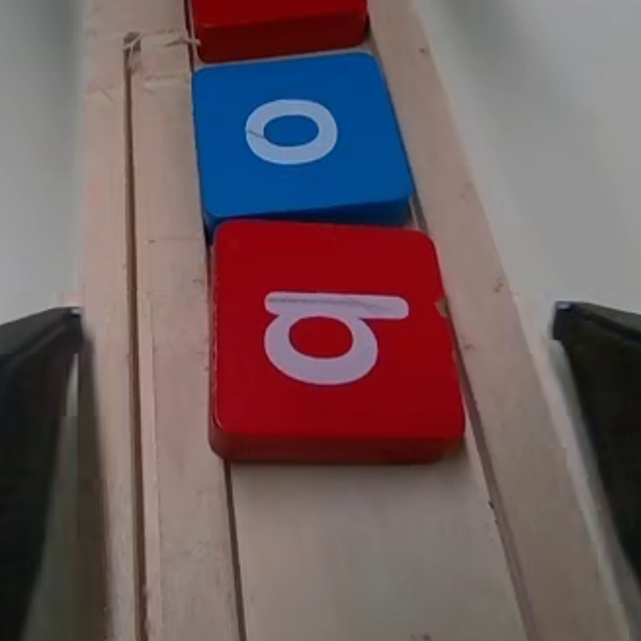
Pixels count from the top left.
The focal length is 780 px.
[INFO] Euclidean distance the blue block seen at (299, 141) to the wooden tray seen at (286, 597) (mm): 60
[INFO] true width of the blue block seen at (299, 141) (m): 0.03
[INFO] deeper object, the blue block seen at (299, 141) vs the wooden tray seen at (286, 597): blue block
